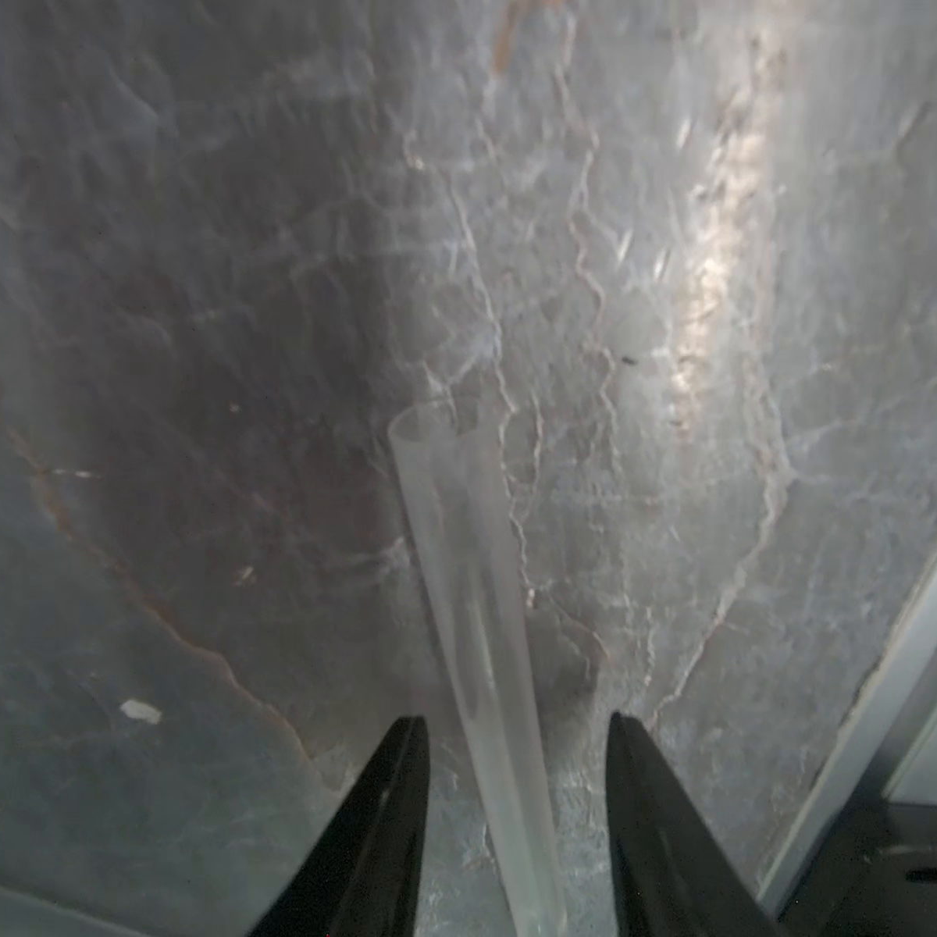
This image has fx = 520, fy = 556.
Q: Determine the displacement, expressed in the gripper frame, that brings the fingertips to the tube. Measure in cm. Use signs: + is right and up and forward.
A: [-1, +5, +1]
